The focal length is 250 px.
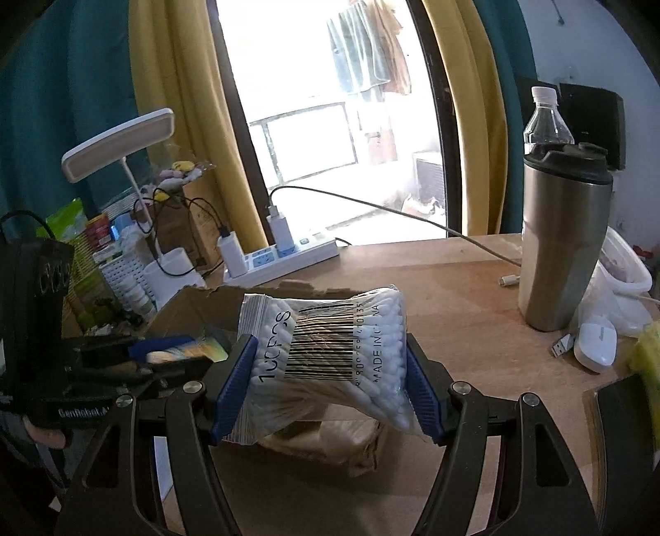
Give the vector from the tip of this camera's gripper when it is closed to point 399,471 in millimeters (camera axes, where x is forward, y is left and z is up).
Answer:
(0, -49, -103)

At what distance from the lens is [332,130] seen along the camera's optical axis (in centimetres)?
177.2

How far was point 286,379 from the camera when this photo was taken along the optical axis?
9.4 centimetres

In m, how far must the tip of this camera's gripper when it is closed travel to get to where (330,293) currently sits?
0.08

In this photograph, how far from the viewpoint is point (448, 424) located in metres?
0.06

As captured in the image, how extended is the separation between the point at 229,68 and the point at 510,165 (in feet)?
3.14

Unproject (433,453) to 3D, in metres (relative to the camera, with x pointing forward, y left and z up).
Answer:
(0.132, -0.076, -0.130)

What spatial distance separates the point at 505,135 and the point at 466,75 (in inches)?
9.68

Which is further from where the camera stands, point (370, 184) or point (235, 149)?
point (370, 184)

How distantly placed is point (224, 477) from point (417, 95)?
164.7 centimetres

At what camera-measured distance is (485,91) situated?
0.55 meters

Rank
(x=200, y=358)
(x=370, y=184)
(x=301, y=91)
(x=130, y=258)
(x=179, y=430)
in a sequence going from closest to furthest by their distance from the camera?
(x=179, y=430) < (x=200, y=358) < (x=130, y=258) < (x=301, y=91) < (x=370, y=184)

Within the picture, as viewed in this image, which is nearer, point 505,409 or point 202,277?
point 505,409

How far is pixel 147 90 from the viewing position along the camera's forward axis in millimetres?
361

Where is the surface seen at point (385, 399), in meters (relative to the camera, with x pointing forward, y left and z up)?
(0.084, -0.022, -0.048)

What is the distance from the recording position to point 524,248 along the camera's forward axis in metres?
0.18

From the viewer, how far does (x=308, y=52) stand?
49.79 inches

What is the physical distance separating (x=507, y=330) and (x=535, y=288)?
51 mm

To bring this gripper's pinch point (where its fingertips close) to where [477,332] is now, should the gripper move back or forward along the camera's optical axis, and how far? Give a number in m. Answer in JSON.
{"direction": "forward", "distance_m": 0.082}

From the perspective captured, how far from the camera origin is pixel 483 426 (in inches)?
2.07

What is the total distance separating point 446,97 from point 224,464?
3.999 feet

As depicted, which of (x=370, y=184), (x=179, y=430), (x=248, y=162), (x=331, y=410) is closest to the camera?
(x=179, y=430)

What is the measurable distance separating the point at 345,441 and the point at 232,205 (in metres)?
0.54

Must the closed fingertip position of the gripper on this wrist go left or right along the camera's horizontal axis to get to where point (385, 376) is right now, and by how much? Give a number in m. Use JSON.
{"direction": "right", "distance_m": 0.021}

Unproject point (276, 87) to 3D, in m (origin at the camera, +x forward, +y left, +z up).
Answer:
(1.483, 0.359, 1.327)

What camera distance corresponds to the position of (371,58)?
3.519 ft

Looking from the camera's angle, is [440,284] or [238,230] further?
[238,230]
